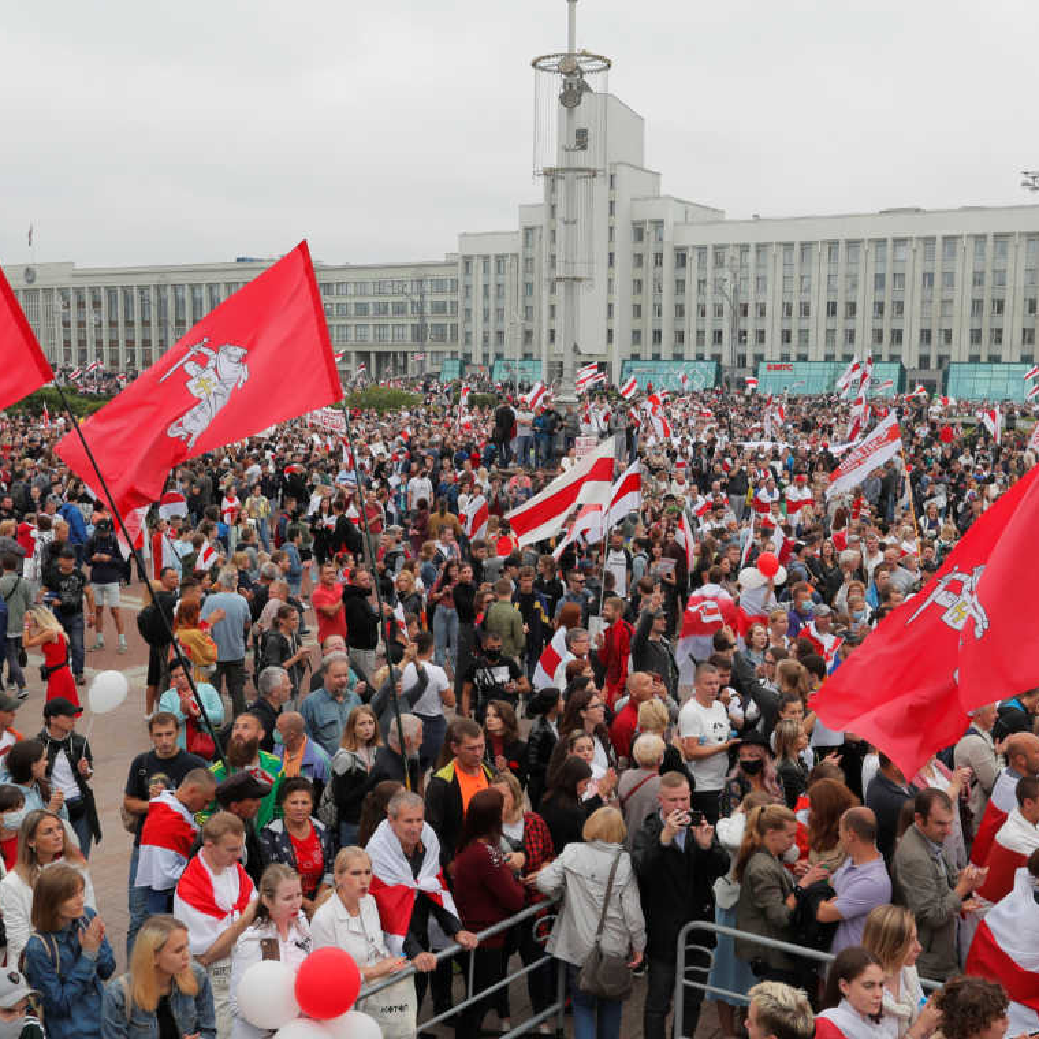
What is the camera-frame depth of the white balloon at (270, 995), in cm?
416.4
